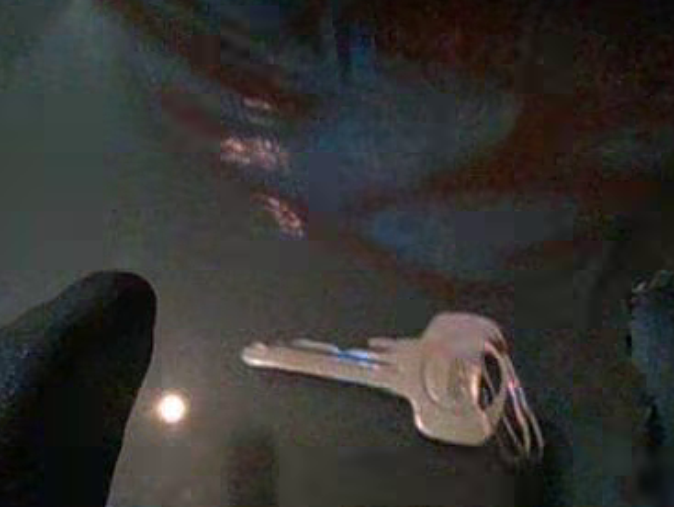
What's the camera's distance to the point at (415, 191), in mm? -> 174 mm
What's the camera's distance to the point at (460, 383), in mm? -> 155 mm
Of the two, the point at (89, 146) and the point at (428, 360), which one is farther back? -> the point at (89, 146)
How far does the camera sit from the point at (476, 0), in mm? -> 190 mm
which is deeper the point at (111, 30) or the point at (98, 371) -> the point at (111, 30)
